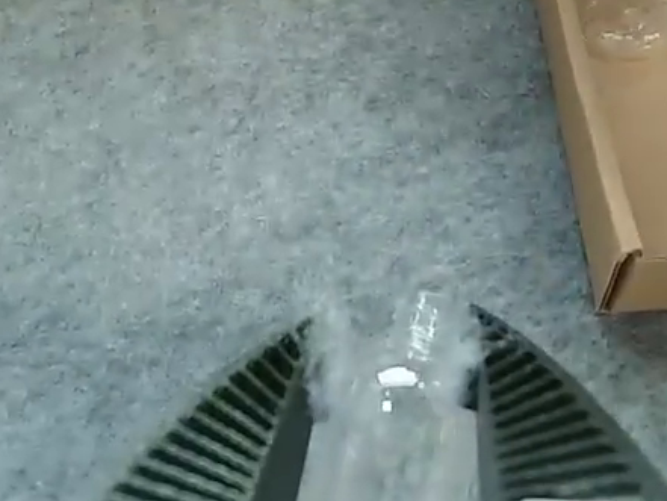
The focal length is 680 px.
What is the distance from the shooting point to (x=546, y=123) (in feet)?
0.795

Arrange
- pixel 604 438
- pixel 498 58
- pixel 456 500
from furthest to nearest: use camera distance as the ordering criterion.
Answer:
pixel 498 58, pixel 456 500, pixel 604 438

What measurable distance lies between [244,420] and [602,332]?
13.8 centimetres

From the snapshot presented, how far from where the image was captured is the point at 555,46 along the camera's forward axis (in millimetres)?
230

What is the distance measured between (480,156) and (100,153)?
0.480ft

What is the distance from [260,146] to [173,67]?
0.059 metres

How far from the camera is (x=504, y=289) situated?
217mm

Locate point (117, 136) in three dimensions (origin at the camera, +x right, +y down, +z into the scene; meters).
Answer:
(-0.086, -0.045, 0.272)

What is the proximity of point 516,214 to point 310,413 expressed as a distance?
131 mm

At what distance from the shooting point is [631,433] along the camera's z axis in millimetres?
192

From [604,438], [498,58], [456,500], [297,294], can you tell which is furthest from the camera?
[498,58]

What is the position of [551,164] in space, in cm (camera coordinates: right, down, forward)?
(7.6, -3.0, 23.5)

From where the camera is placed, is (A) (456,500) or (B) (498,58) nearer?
(A) (456,500)

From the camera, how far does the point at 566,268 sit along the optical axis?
0.217m

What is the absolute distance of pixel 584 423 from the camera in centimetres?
9.8

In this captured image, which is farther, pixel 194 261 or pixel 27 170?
pixel 27 170

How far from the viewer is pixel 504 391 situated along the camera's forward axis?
0.108 m

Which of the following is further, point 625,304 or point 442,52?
point 442,52

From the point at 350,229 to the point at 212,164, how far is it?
0.062m

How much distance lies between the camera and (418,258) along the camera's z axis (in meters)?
0.227

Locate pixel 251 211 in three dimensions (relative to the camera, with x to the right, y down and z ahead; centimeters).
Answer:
(-2.9, -1.4, 24.6)

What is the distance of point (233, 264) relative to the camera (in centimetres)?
23.8

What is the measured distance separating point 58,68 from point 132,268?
10.9 centimetres
